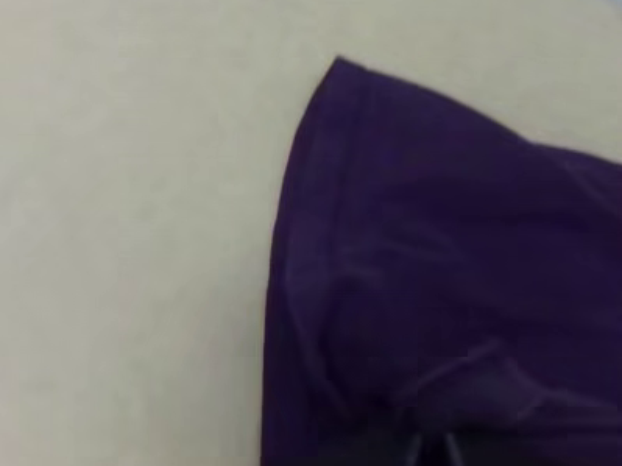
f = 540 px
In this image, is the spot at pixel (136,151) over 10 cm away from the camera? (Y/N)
Y

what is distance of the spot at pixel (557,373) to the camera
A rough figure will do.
~22 cm

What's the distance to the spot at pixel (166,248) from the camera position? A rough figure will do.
~22 cm

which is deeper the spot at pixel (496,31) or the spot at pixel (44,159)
the spot at pixel (496,31)

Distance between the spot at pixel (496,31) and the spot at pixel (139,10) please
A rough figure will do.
~22 cm

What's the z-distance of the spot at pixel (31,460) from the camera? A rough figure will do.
~18 cm

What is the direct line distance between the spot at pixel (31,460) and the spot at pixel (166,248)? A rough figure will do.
~10 cm

